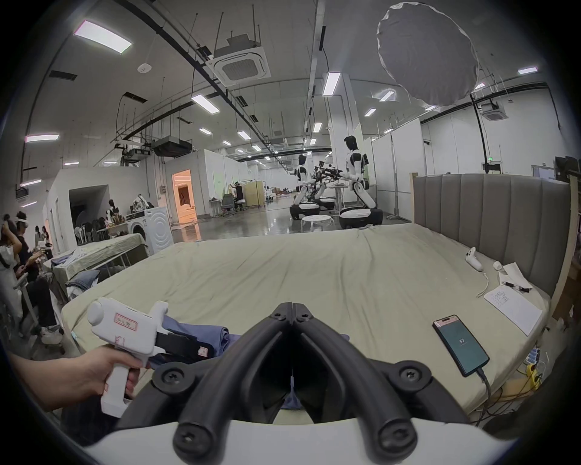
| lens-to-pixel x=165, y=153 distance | 5.47 meters |
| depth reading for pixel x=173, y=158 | 6.41 meters |
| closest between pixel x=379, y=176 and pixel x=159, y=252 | pixel x=159, y=252 |
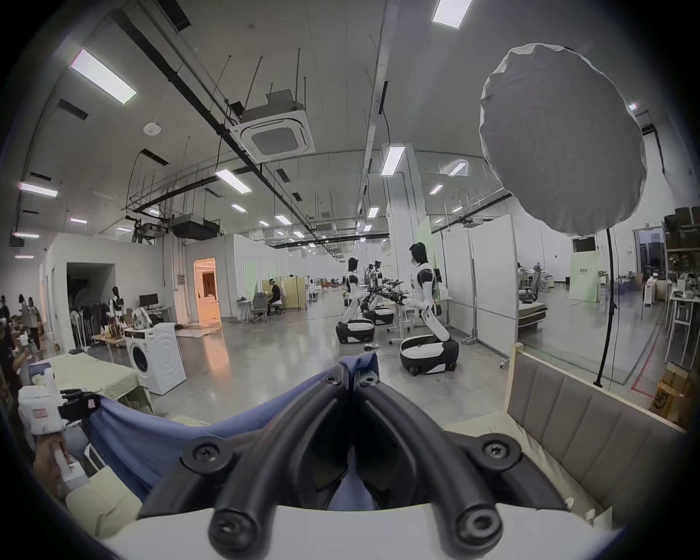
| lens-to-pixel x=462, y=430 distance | 0.74 meters |
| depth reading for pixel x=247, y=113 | 1.97 meters |
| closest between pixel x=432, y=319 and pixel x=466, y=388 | pixel x=466, y=388 |
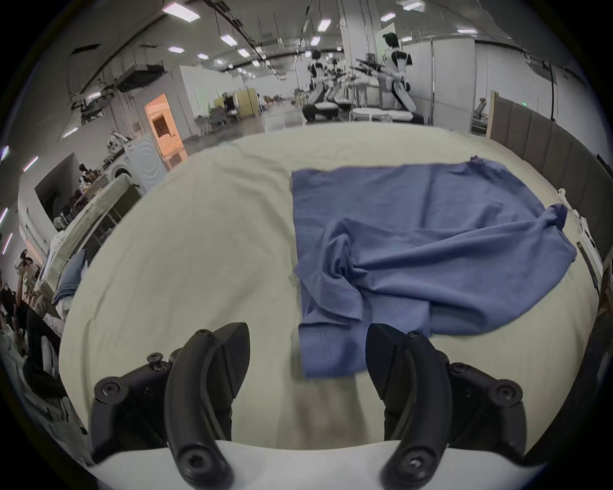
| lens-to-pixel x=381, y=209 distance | 0.23 meters |
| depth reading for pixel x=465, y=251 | 0.16 meters |
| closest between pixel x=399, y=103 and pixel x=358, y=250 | pixel x=358, y=250 |
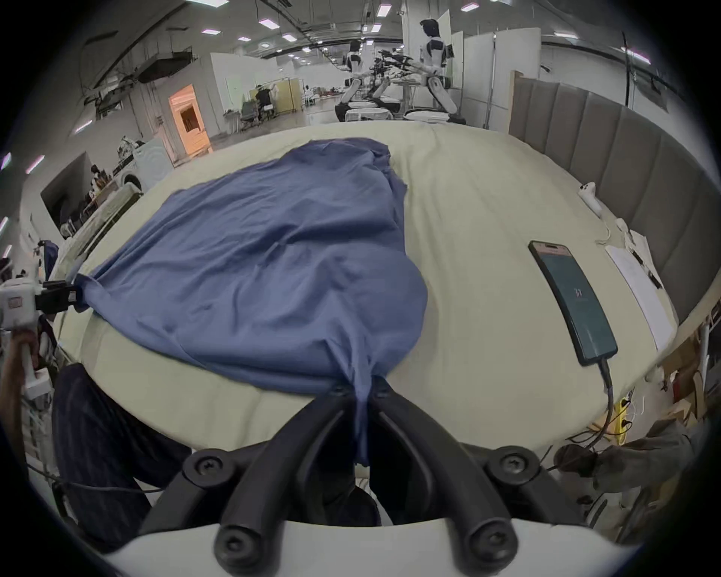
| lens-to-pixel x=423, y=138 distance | 0.52 meters |
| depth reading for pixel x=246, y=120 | 4.60 meters |
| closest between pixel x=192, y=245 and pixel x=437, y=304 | pixel x=437, y=304 |
